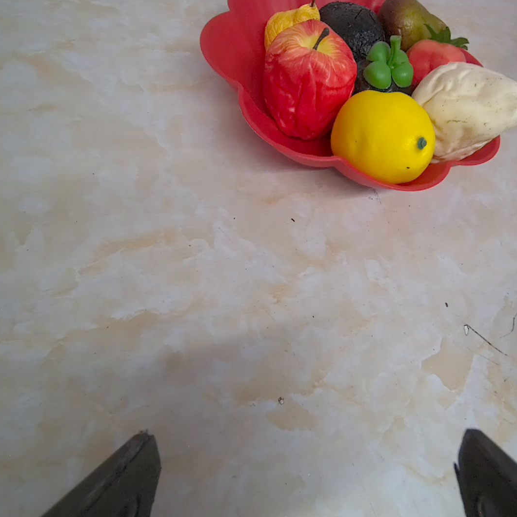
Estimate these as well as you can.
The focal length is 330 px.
object width the lemon (cm): 7
dist the lemon at (384, 136) to the red scalloped fruit bowl at (231, 37) (cm): 15
depth to the lemon (cm): 21
the red scalloped fruit bowl z distance from camera (cm): 26
